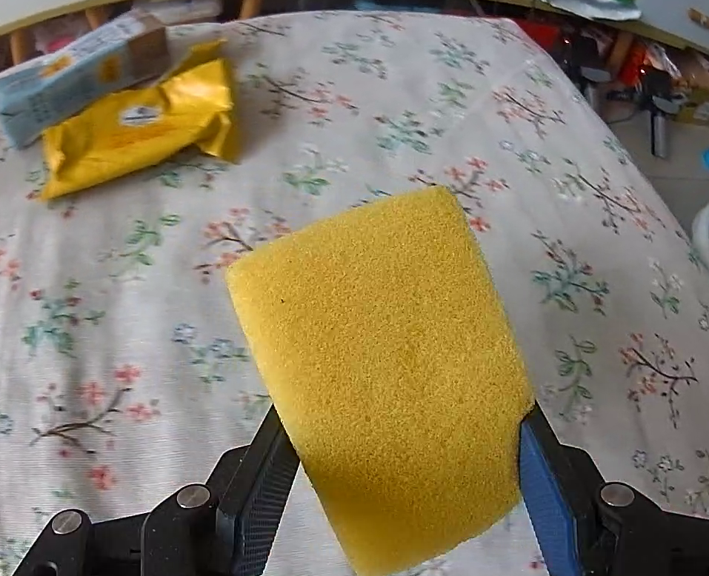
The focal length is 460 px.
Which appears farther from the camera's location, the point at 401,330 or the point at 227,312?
the point at 227,312

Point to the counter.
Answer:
(52, 348)

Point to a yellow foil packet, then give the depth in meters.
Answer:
[141,129], 0.226 meters

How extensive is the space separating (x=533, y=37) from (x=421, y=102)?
0.71 meters

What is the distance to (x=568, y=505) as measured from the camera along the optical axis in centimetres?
6.7

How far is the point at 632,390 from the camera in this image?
191 millimetres

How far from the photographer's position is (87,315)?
18.1 centimetres

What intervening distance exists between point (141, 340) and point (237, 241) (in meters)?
0.06

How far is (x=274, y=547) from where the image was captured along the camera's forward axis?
14.7 centimetres

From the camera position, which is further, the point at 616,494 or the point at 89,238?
the point at 89,238

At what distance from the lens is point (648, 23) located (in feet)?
2.43

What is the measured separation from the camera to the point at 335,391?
0.09 meters

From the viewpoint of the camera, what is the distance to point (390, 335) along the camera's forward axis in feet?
0.32

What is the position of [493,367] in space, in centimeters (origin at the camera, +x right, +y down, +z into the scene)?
(3.1, 1.8, 9.8)

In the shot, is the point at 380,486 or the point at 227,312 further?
the point at 227,312

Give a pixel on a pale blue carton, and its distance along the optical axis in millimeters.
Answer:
(75,81), 216 millimeters

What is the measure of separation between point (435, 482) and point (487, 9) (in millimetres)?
897

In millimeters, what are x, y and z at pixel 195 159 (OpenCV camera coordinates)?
(-89, -70, 231)

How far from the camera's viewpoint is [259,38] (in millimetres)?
294

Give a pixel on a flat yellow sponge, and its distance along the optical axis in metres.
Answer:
[382, 377], 0.095 metres

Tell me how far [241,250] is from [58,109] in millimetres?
161
